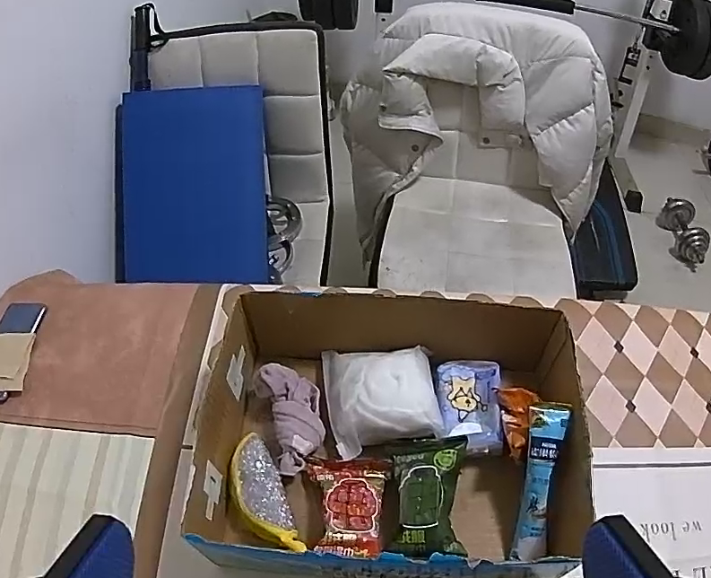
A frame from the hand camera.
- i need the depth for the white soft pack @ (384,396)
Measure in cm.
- That's 54.6 centimetres.
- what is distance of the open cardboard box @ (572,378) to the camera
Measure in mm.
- Approximately 505 millimetres.
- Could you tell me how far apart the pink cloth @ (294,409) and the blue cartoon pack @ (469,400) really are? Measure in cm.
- 18.7 centimetres
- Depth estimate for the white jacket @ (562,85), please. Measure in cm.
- About 113.0 centimetres.
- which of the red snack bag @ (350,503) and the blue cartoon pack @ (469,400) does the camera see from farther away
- The blue cartoon pack, I'd say.
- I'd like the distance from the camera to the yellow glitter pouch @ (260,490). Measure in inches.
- It's about 19.7 inches away.
